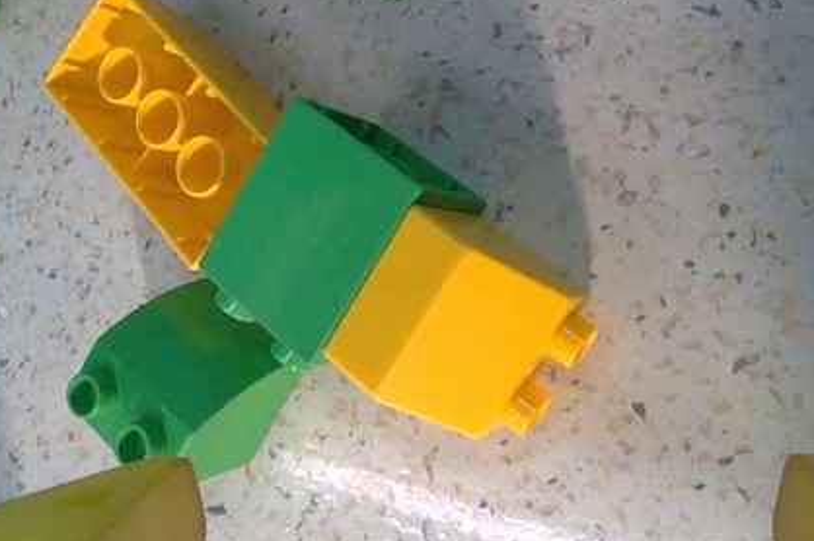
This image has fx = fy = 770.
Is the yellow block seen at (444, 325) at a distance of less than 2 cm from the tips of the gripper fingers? No
